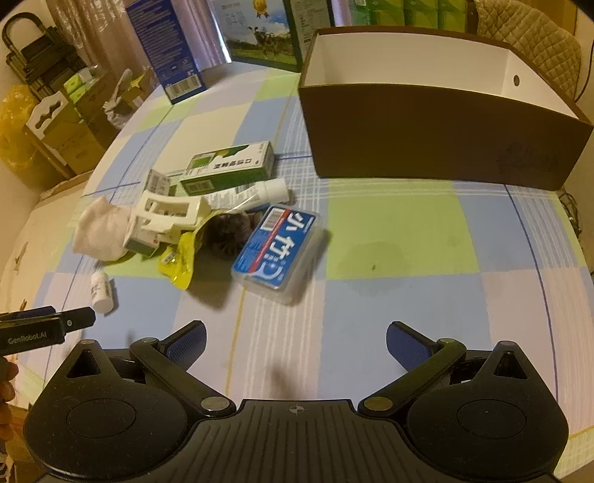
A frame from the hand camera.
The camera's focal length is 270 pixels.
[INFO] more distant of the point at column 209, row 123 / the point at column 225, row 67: The point at column 225, row 67.
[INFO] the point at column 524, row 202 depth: 0.24 m.
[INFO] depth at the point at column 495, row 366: 0.06 m.
